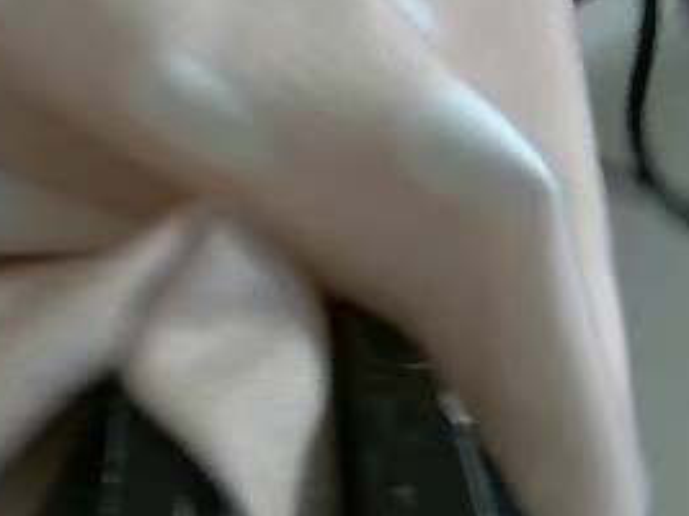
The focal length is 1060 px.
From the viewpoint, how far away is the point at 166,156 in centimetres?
8.0

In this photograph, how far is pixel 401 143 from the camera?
78 millimetres

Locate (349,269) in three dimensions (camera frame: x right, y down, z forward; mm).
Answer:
(0, 1, 86)

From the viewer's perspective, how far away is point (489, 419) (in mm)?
89

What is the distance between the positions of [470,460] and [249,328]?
0.060ft

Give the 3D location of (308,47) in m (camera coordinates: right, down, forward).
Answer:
(-0.003, -0.015, 0.077)

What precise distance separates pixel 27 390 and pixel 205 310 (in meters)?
0.015

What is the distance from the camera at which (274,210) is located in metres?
0.083

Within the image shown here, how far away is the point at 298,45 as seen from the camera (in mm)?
77

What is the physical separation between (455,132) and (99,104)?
1.04 inches

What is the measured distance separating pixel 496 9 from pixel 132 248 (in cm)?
6.2

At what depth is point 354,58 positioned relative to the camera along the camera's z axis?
78 mm

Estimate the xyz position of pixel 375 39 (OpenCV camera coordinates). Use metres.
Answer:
(0.002, -0.016, 0.079)

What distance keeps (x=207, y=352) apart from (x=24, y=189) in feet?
0.071

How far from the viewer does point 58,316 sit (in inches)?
3.11

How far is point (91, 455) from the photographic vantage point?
0.247ft

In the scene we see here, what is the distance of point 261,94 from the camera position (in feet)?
0.252
